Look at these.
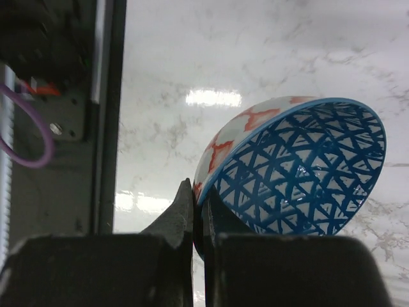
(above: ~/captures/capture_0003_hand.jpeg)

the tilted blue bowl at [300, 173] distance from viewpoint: 182 mm.
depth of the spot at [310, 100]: 117 mm.
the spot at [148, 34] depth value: 308 mm.
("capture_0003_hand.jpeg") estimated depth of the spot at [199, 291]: 95 mm.
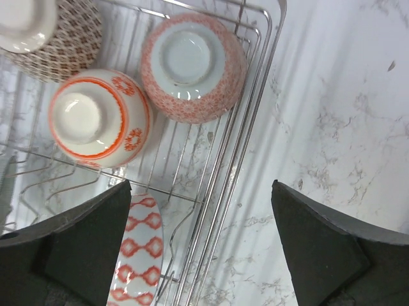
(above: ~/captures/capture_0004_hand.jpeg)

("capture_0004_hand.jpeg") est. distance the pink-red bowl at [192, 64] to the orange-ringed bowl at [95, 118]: 100 mm.
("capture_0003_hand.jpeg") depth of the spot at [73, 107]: 305 mm.
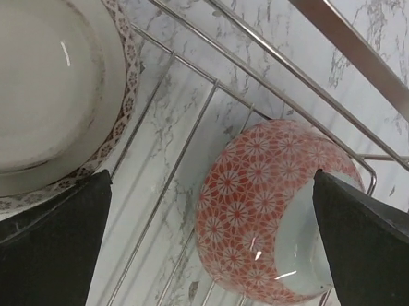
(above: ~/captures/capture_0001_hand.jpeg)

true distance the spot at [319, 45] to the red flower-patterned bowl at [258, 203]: 146 mm.
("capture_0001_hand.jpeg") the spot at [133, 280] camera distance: 229 mm.
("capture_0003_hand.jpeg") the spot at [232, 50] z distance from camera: 298 mm.
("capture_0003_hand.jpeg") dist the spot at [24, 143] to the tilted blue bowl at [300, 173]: 338 mm.
